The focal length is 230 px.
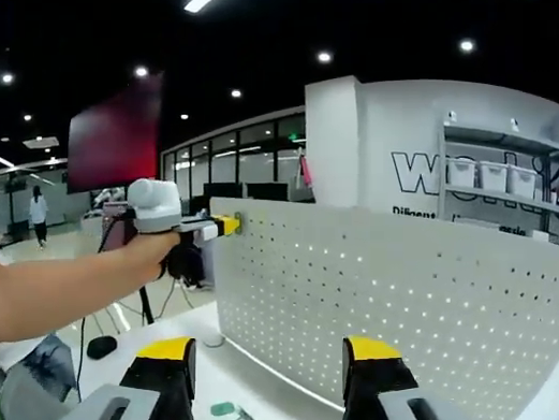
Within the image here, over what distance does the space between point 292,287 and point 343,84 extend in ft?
9.08

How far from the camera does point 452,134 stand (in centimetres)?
164.8

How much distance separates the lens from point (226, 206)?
452mm

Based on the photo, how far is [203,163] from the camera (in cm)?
517.1

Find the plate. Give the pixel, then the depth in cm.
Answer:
(405, 302), 23.5 cm

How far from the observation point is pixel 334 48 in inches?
85.19

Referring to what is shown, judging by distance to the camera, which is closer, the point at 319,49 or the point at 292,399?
the point at 292,399

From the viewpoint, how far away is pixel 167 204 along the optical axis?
0.931ft

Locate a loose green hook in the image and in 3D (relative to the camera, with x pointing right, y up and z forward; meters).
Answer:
[225,408], at (-0.095, -0.361, 0.287)

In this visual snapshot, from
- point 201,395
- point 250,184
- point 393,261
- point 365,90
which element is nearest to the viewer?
point 393,261

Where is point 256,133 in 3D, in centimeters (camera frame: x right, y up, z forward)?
(-43.6, 154.1, 437.5)

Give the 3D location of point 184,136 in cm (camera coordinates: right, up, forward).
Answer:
(-242.5, 194.5, 529.7)

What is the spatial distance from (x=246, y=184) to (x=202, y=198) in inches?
55.78

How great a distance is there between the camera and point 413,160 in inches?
87.53

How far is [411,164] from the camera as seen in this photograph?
2.25 metres

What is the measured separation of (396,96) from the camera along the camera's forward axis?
224.9 centimetres

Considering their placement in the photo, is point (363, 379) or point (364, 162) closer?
point (363, 379)

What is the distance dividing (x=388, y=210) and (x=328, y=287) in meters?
2.48

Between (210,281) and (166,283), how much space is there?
2.028 feet
